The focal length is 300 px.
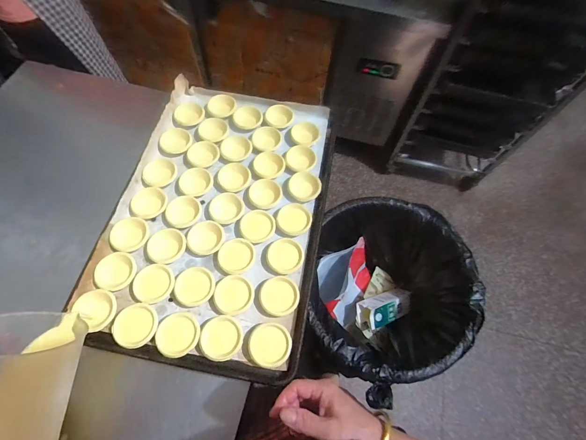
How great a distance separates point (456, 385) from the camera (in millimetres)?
1161

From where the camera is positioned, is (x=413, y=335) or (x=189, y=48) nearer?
(x=413, y=335)

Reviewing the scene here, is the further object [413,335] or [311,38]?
[311,38]

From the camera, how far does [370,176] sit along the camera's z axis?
1.64 metres

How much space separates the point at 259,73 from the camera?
4.415 ft

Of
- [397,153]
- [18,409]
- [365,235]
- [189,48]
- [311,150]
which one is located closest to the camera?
[18,409]

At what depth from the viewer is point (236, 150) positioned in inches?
26.85

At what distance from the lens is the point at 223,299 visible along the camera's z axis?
1.717 ft

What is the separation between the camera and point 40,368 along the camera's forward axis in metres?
0.40

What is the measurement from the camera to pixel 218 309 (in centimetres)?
51.8

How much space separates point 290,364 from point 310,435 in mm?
177

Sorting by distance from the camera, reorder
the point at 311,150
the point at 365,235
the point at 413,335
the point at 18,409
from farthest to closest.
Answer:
the point at 365,235 > the point at 413,335 > the point at 311,150 > the point at 18,409

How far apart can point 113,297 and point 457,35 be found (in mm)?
1238

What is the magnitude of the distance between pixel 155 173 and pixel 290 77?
35.68 inches

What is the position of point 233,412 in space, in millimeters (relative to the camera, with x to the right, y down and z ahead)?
(-93, 300, 469)

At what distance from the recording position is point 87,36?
3.370 ft

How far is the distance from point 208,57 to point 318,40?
51.4cm

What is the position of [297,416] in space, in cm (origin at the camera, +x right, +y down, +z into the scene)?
(0.5, 20.8, 31.8)

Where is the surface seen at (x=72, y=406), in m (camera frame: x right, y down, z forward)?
(-0.345, 0.291, 0.468)

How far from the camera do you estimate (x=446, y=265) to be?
0.95 meters

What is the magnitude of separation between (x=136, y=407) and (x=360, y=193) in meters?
1.36

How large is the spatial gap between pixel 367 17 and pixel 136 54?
105.4 cm

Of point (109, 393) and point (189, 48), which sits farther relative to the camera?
point (189, 48)
